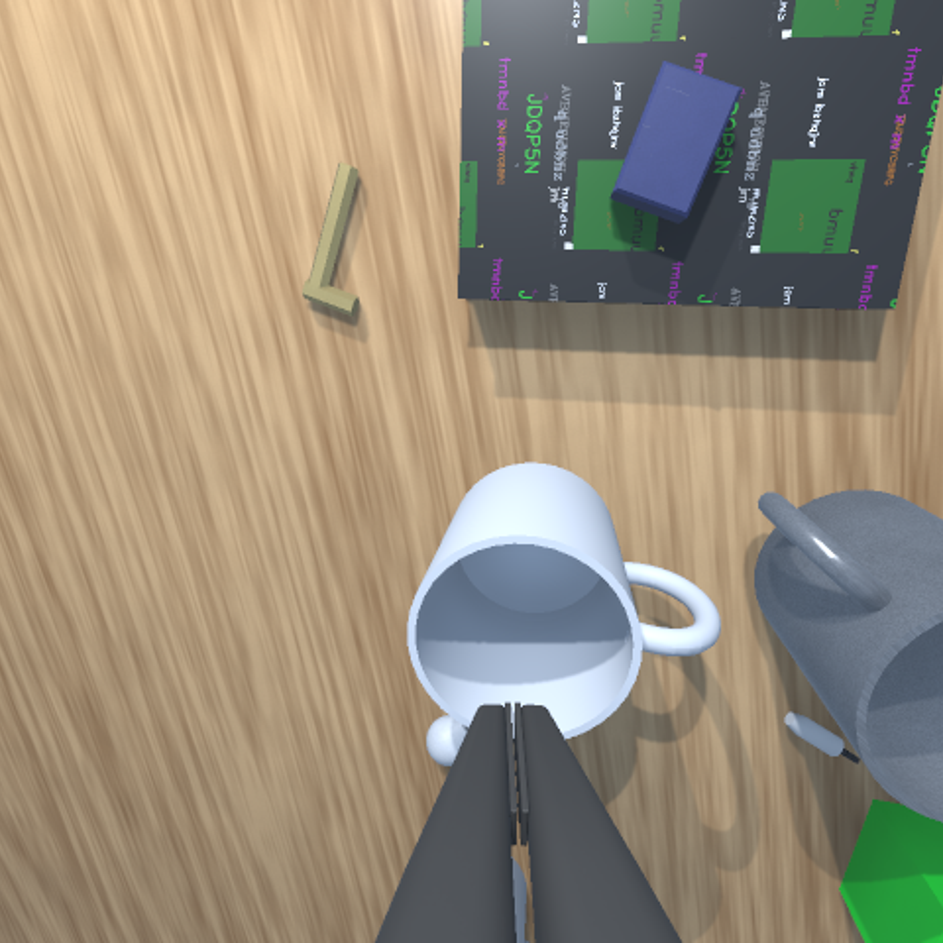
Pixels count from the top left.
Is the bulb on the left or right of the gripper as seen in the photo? left
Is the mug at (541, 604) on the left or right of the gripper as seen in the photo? right
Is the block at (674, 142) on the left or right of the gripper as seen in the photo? right
